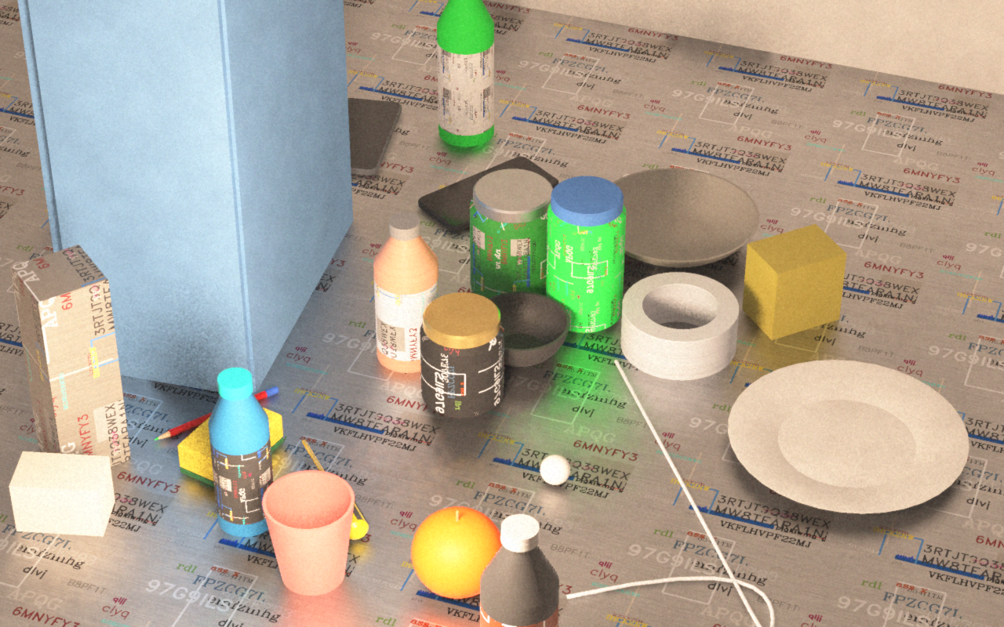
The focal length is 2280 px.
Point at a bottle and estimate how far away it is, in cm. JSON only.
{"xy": [403, 292], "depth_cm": 219.5}
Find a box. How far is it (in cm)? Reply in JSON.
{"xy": [71, 355], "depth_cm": 204.4}
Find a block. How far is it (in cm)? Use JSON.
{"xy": [794, 281], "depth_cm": 226.5}
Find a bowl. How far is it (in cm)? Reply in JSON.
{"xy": [531, 327], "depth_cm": 229.9}
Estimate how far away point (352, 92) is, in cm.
268.0
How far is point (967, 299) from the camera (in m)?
2.353
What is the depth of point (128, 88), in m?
2.040
